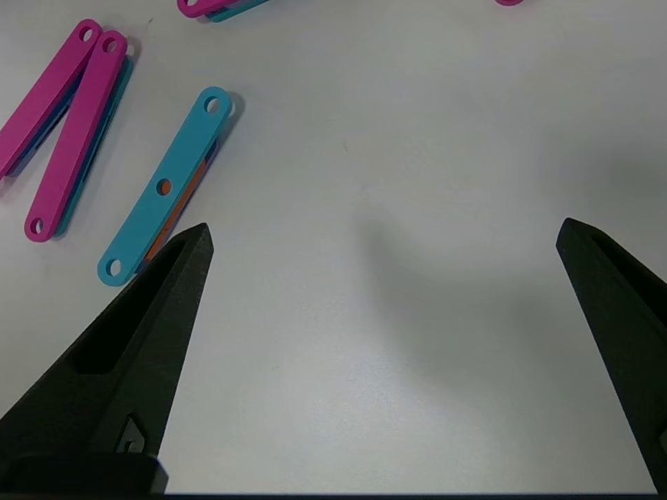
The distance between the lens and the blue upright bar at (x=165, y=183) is 24.4 centimetres.
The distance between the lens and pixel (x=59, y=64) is 27.2 centimetres.
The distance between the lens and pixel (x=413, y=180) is 21.4 centimetres.
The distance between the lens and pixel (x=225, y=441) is 22.2 centimetres.
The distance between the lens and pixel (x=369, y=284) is 21.2 centimetres.
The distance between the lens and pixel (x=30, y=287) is 27.1 centimetres.
